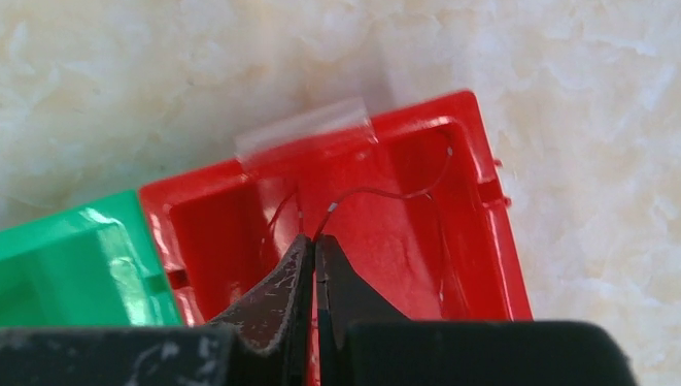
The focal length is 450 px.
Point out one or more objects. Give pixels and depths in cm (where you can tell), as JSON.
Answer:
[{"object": "thin red strand", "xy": [387, 193]}, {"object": "red bin", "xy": [483, 239], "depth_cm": 15.8}]

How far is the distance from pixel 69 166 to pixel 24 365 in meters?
0.234

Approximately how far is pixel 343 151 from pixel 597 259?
0.166 metres

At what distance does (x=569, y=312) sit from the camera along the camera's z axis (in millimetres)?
240

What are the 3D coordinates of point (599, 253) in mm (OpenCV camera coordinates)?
(135, 31, 235)

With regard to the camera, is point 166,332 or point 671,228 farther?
point 671,228

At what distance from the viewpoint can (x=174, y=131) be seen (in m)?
0.226

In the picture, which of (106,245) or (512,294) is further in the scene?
(106,245)

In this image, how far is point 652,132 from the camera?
224 millimetres

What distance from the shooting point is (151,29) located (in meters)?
0.218

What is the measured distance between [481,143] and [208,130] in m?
0.139

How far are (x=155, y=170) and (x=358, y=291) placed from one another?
0.172 meters

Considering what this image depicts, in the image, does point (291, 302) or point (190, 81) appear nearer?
point (291, 302)

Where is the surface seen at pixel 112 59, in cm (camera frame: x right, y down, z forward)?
(-11.6, -6.8, 22.1)

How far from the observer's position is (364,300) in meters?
0.089

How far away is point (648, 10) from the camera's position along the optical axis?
8.46 inches

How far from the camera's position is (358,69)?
0.724 feet

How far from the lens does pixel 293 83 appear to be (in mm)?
222
